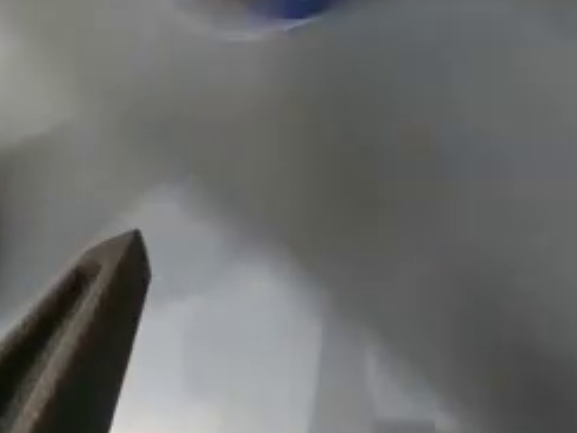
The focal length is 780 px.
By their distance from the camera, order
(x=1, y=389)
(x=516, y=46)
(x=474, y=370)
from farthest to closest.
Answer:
(x=516, y=46) → (x=474, y=370) → (x=1, y=389)

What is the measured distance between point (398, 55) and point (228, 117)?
2.75 inches

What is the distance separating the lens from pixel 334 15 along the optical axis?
1.027 ft

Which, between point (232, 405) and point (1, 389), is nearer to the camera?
point (1, 389)

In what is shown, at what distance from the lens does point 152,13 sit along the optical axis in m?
0.32

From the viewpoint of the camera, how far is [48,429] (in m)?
0.09

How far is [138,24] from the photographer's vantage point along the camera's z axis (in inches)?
12.46

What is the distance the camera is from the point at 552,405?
0.24 metres

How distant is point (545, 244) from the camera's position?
0.869 ft

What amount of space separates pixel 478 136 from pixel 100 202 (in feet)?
0.46

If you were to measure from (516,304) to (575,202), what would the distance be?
0.05m

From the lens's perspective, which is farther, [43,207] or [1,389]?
[43,207]

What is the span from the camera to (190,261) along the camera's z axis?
27.3 cm

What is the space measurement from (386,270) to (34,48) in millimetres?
160

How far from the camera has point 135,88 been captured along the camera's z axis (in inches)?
11.97

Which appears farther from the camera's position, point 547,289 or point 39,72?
point 39,72

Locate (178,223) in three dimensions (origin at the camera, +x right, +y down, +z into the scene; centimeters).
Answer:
(-3.8, 0.3, 27.9)

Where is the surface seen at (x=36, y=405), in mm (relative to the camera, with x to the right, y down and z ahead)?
(-27, 21, 87)

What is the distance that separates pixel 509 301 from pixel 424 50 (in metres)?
0.11

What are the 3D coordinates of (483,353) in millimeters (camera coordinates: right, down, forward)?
(65, 46, 250)

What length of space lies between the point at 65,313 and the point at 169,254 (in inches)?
6.71

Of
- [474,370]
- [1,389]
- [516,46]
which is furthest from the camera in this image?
[516,46]

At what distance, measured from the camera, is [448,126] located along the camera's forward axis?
0.944 feet
